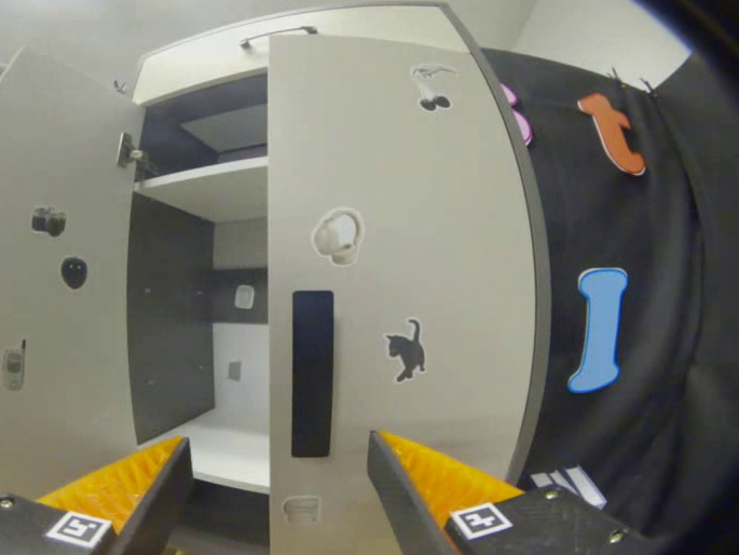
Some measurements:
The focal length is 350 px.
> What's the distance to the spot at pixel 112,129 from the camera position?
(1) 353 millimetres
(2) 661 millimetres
1
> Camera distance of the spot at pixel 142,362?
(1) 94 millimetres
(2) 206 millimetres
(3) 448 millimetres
3
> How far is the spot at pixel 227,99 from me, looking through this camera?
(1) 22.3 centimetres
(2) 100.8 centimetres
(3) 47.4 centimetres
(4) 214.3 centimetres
3
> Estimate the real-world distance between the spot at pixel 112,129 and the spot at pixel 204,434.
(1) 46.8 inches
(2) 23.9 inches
2
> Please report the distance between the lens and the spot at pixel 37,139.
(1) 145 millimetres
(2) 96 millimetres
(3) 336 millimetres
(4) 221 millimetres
4
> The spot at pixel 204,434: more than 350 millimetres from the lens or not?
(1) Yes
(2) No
1
